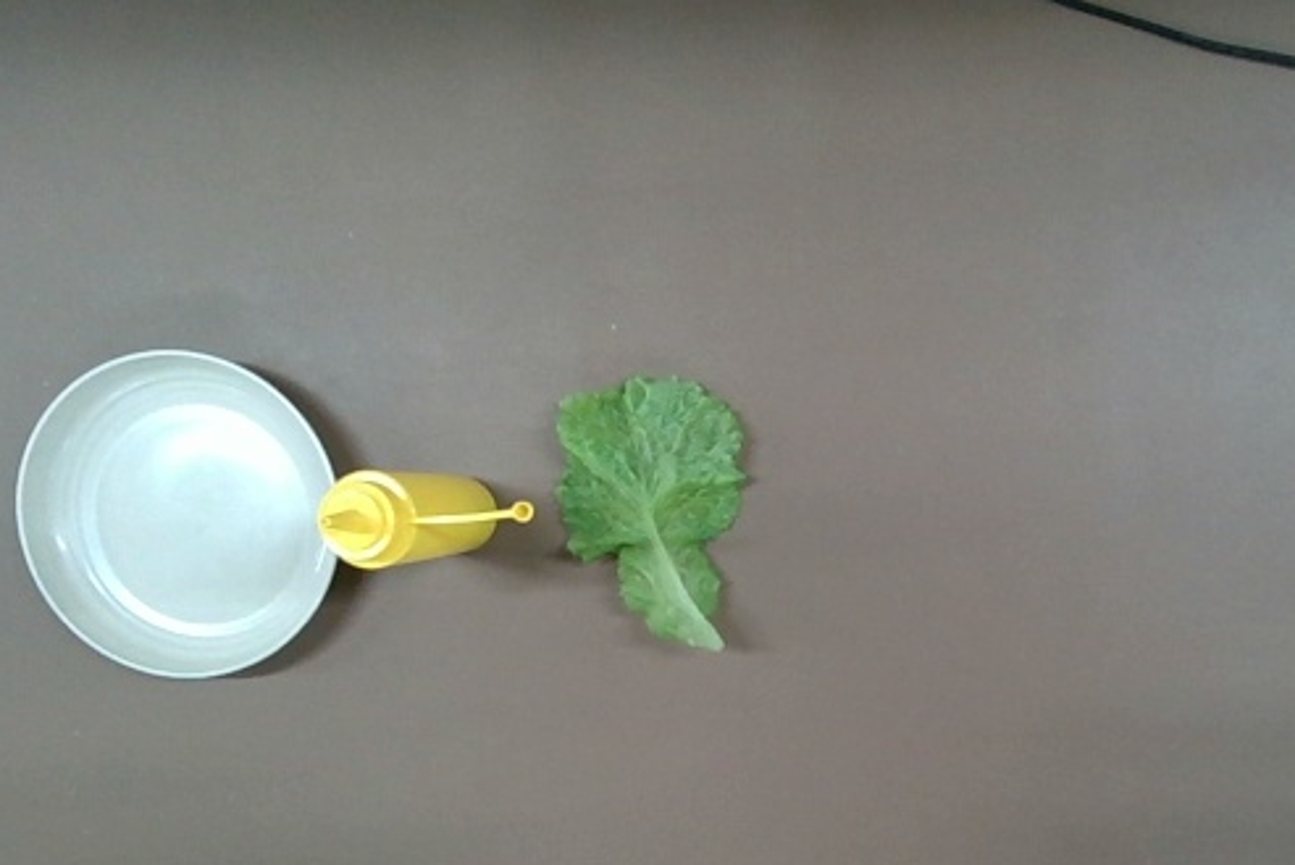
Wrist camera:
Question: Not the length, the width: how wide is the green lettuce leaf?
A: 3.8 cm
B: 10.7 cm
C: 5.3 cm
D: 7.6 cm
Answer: B

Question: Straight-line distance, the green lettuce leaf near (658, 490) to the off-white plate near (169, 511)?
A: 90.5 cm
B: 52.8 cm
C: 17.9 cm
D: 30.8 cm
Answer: D

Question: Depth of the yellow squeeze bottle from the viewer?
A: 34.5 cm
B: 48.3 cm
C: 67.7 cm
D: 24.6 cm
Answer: B

